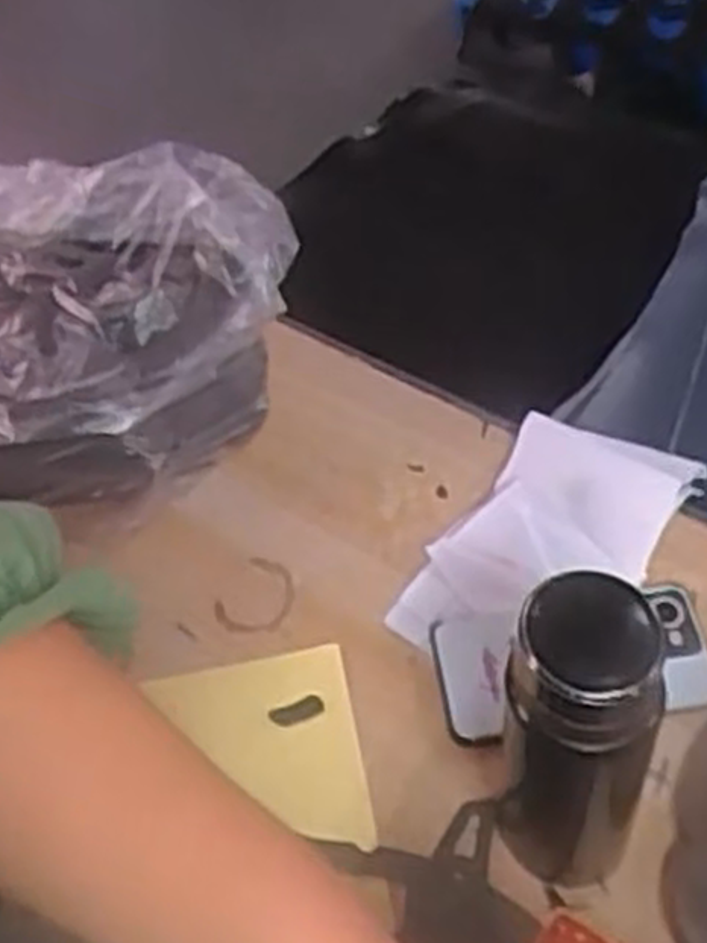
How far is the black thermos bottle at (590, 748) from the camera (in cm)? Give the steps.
Opposite edges: (590, 570), (576, 888)
Actual size ≈ 16.2 cm
Size in pixels = sqrt((590 - 576)^2 + (888 - 570)^2) = 318 px
Focal length ≈ 1160 px
Depth = focal length * actual size / size in pixels = 1160 * 16.2 / 318 = 59.1 cm
